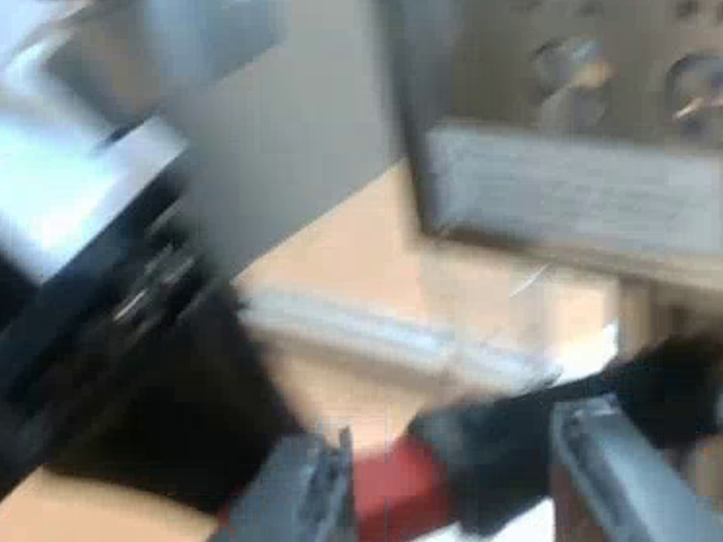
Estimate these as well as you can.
(1) The surface at (261, 187) or the espresso machine at (669, 138), farther from camera?
[A] the espresso machine at (669, 138)
[B] the surface at (261, 187)
Solution: B
(2) Depth estimate for the surface at (617, 278), please.
[A] 26.1 centimetres
[B] 12.4 centimetres
Solution: A
(3) Depth estimate for the surface at (488, 57), please.
[A] 24.9 centimetres
[B] 11.6 centimetres
[C] 53.3 centimetres
Solution: A
(4) How far does the camera sit from the surface at (706, 292)?
[A] 25.0 centimetres
[B] 11.6 centimetres
Solution: A
(5) distance from camera to the surface at (59, 338)?
[A] 23.6 centimetres
[B] 10.9 centimetres
Solution: A
(6) So how far away from us is the surface at (0, 302) in this picture?
[A] 24.0 centimetres
[B] 13.9 centimetres
Solution: A
